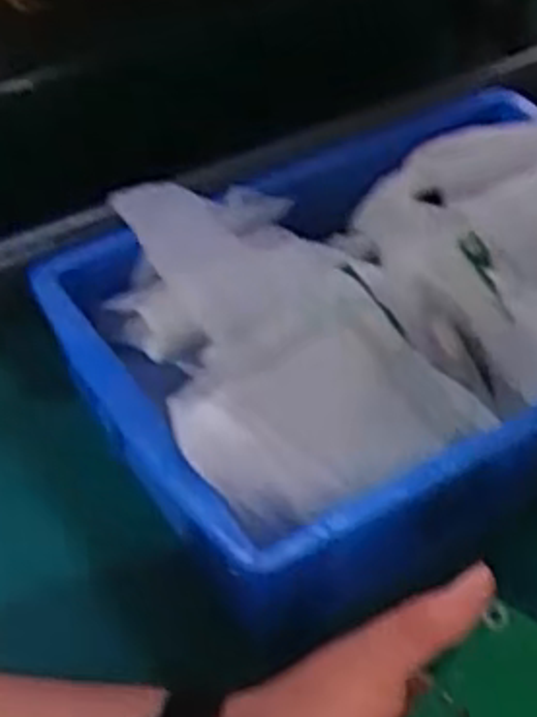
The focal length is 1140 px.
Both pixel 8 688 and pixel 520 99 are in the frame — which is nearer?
pixel 8 688

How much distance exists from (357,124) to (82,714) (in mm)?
340

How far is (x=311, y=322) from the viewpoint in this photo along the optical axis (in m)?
0.456

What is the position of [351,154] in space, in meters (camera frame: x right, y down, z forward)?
(0.043, -0.103, 0.584)

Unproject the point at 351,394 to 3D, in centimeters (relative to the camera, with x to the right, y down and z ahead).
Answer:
(3.3, 1.5, 45.2)

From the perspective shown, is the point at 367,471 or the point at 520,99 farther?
the point at 520,99

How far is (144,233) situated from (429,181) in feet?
0.459

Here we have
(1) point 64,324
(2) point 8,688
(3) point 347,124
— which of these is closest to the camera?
(2) point 8,688

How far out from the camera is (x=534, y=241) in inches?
19.70

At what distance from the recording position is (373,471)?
44.8 centimetres

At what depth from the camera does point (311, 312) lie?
1.506 feet

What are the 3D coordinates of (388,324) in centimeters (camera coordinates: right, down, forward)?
(4.8, -1.3, 45.6)

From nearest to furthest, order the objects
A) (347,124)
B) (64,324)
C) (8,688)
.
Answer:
(8,688) < (64,324) < (347,124)

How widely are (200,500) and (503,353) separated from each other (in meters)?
0.158

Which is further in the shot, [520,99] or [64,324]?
[520,99]

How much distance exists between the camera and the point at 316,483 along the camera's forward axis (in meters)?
0.444

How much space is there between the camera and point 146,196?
0.477m

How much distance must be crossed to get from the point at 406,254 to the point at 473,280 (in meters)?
0.036

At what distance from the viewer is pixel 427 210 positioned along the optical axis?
526 millimetres

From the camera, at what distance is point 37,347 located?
595 millimetres

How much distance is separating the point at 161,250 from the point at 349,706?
0.687 feet

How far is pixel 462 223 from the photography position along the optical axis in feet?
1.672
